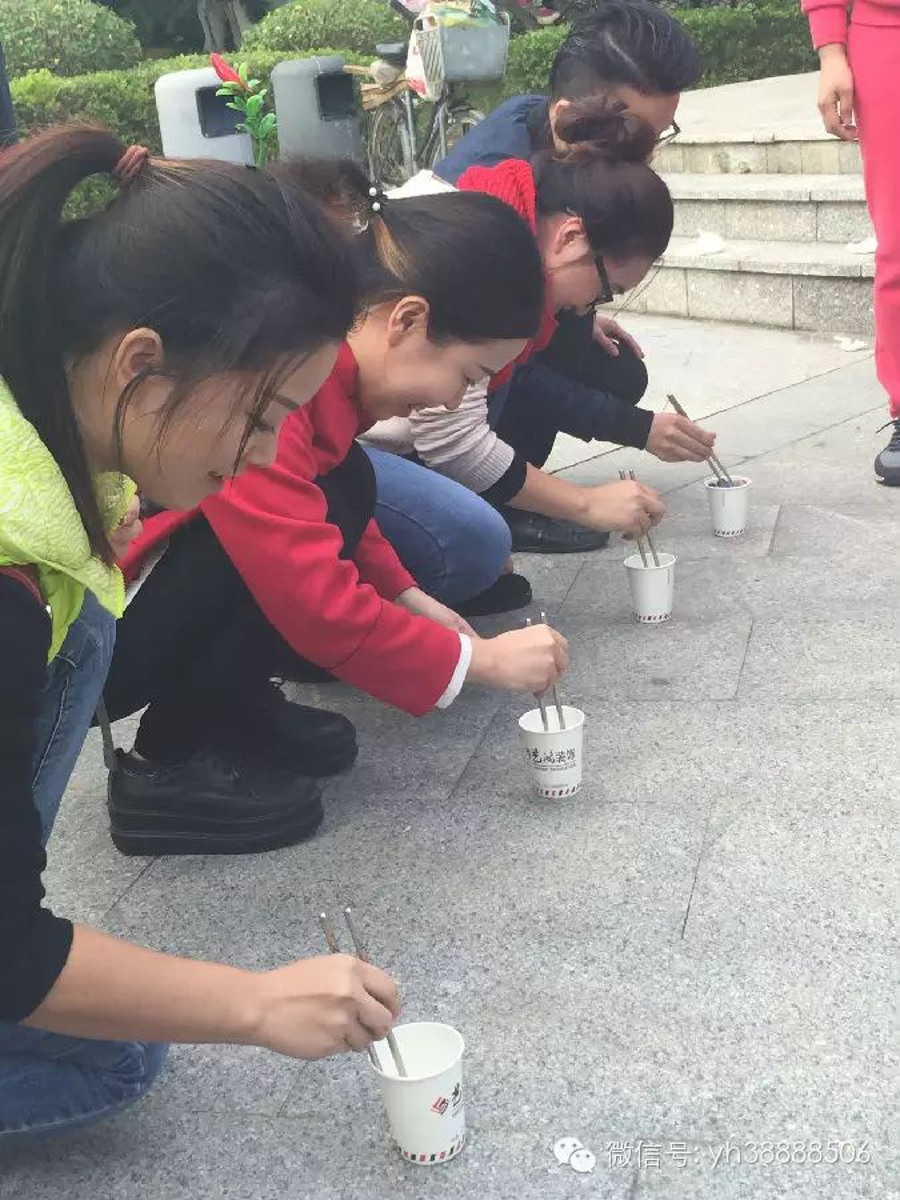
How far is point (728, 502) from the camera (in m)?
3.486
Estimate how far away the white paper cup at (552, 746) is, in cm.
234.6
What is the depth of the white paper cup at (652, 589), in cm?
304.9
